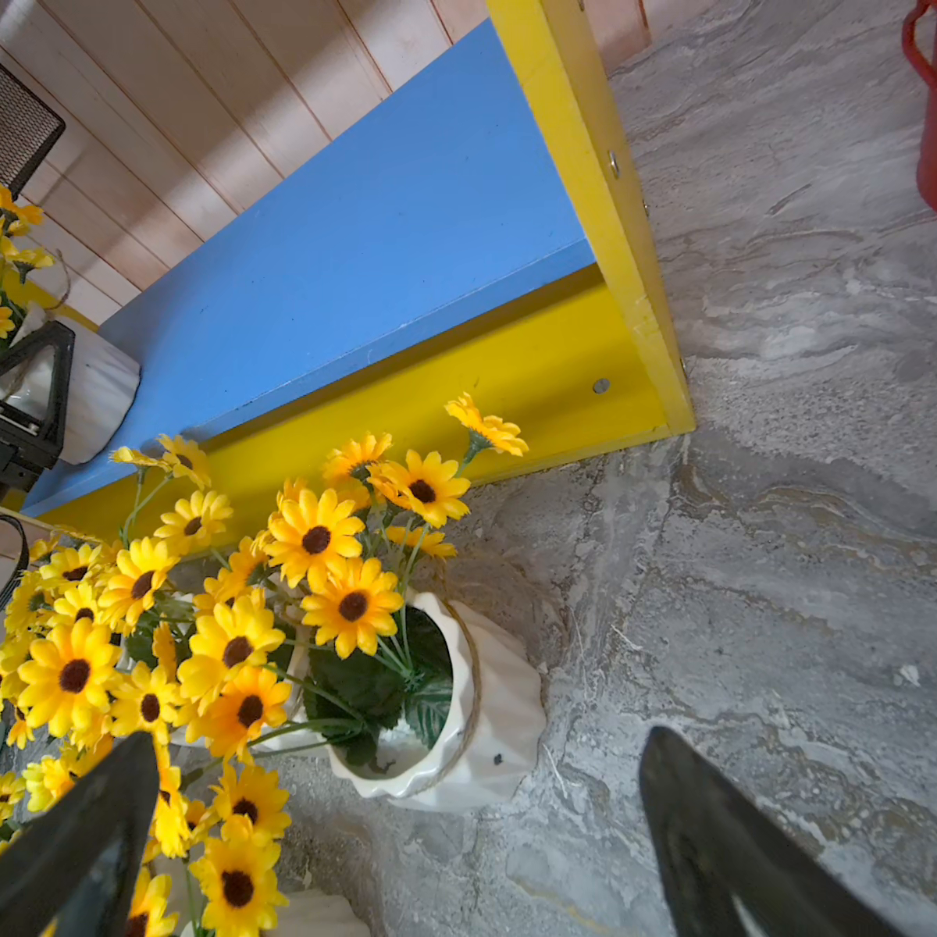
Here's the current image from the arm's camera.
Can you tell me how I should move the hand, sideways, vertically and forward or back, to get to the blue board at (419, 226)?
right: 0.006 m / up: 0.070 m / forward: 0.224 m

